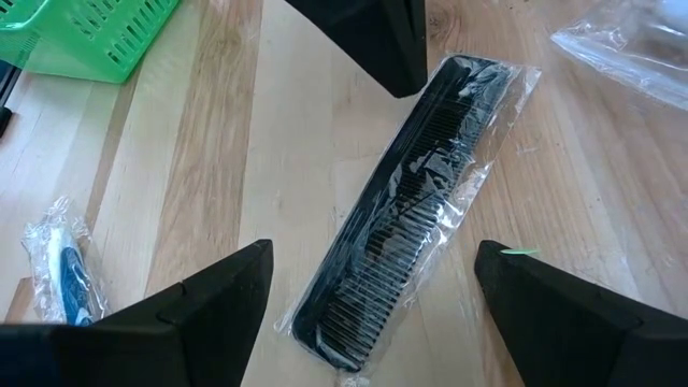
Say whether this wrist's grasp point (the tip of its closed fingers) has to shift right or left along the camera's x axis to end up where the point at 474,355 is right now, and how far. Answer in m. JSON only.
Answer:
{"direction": "right", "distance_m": 0.027}

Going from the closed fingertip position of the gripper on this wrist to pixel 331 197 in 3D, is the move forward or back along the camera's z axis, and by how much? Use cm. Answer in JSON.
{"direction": "forward", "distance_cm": 3.1}

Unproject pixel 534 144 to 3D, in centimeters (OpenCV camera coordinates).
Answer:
(6.6, -1.8, 12.1)

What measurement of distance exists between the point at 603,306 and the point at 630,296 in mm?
42

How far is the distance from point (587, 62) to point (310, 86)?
0.373ft

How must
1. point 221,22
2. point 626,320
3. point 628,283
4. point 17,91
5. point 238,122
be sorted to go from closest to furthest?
point 626,320, point 628,283, point 238,122, point 221,22, point 17,91

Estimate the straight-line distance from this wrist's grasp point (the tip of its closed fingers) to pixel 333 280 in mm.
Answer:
24

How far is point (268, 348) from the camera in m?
0.123

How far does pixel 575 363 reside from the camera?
0.068 metres

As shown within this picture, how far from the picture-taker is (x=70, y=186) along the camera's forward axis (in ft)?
0.663

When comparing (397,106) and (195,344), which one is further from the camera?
(397,106)

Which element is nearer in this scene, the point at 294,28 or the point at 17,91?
the point at 294,28

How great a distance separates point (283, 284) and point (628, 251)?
111 mm

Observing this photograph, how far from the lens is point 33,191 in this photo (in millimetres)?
213

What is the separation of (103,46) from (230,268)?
200 mm

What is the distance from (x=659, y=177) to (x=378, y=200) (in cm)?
8.6

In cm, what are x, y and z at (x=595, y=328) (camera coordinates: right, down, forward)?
(4.6, 2.4, 6.3)

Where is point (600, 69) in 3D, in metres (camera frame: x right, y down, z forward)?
(0.091, -0.045, 0.124)

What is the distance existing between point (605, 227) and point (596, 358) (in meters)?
0.055

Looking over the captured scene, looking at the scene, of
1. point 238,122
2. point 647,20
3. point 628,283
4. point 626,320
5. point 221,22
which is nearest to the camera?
point 626,320

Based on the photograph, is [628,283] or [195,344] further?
[628,283]

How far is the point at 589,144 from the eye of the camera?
0.115m

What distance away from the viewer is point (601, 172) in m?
0.110

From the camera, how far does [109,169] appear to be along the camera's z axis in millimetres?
197

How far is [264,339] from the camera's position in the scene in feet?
0.410

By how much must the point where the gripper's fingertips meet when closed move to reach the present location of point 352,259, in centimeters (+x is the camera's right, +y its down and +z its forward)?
(-0.8, 0.4, 1.6)

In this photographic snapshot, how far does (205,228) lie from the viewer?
6.10 inches
